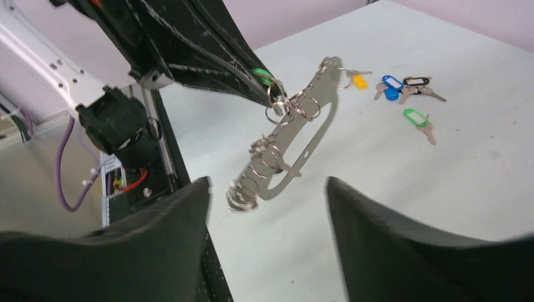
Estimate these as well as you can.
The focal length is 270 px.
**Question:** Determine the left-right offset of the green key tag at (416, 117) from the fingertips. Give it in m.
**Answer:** 0.256 to the right

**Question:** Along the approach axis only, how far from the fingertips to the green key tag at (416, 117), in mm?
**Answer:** 261

